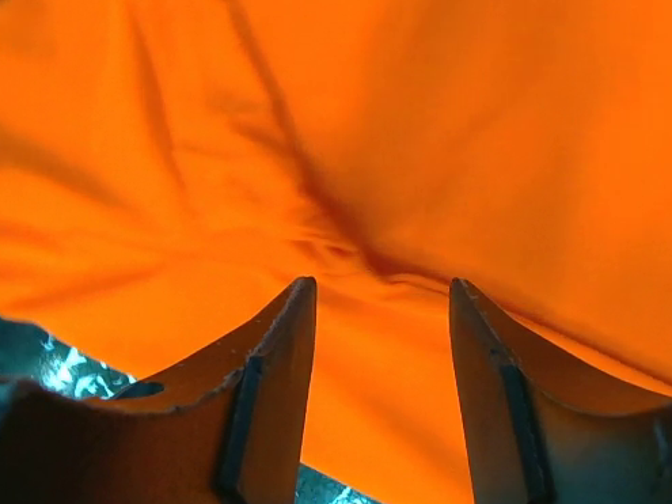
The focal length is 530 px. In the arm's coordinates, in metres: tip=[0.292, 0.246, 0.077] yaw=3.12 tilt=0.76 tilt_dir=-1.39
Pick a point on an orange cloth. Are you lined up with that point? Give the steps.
Orange cloth: pixel (542, 95)
Where the gripper would land if it went straight down: (411, 252)
Error right in the image ≈ 0.048 m
Error up in the image ≈ 0.059 m
Image right, in the arm's axes = (cos(yaw), sin(yaw)) = (cos(3.12), sin(3.12)) = (-1.000, 0.022)
Image up, in the arm's axes = (-sin(yaw), cos(yaw)) = (-0.022, -1.000)
Move = error right × image right + error up × image up = 0.048 × (-1.000, 0.022) + 0.059 × (-0.022, -1.000) = (-0.049, -0.058) m
Target = tip + move = (0.292, 0.246) + (-0.049, -0.058) = (0.243, 0.188) m
Length of the move = √((-0.049)² + (-0.058)²) = 0.076 m
Lined up (within 0.02 m)? 0.076 ≥ 0.02, so no
